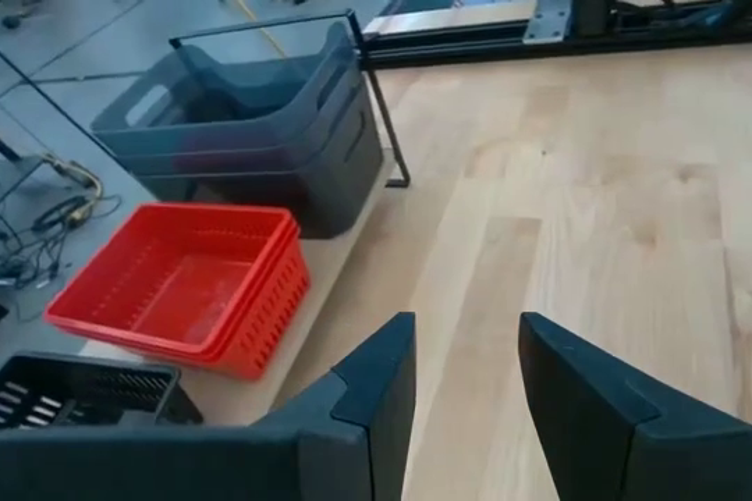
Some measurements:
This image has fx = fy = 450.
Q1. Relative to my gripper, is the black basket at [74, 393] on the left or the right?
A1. left

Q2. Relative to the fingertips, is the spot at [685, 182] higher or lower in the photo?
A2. higher

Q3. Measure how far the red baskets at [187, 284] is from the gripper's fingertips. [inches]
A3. 14.2

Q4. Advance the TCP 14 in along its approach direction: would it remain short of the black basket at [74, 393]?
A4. no

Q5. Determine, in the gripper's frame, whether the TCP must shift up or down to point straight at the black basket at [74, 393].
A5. down

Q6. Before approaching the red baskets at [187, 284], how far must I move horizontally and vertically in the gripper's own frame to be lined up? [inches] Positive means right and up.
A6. (-8.7, -4.1)

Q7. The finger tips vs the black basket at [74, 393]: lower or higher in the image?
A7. higher

